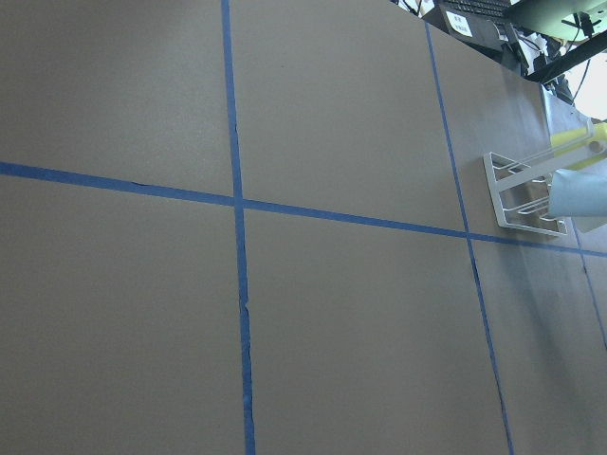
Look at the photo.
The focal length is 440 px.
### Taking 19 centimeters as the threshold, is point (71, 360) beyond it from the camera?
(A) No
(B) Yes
(B)

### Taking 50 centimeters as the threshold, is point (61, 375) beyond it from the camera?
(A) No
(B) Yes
(A)

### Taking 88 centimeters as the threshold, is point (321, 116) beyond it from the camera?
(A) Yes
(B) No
(B)

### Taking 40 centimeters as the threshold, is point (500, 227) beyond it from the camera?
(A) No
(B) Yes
(B)

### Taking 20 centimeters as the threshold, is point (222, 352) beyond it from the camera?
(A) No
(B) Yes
(B)

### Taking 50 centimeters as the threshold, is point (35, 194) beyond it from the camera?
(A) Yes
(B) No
(B)

